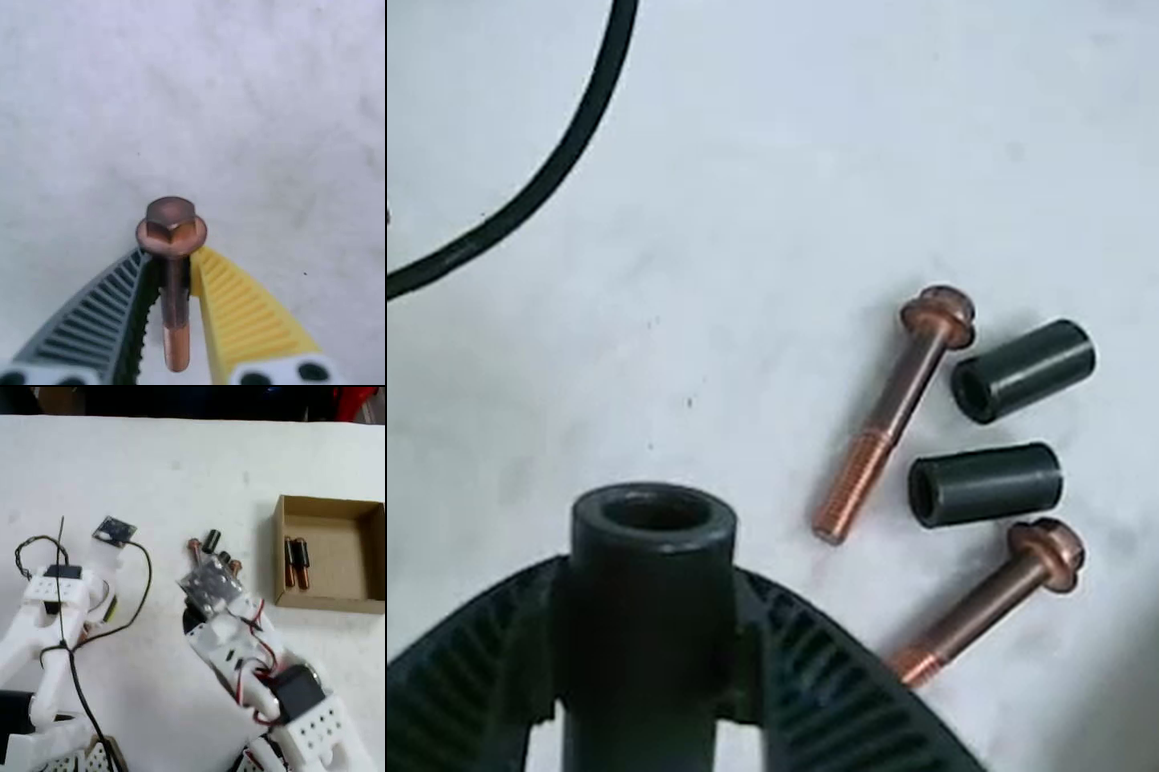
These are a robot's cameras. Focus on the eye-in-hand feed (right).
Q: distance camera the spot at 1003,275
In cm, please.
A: 30cm
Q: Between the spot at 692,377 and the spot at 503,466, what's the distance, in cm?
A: 5cm
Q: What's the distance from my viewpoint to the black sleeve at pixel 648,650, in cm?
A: 12cm
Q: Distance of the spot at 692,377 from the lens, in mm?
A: 265mm
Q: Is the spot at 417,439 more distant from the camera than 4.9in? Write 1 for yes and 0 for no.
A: 1
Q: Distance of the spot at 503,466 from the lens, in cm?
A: 24cm
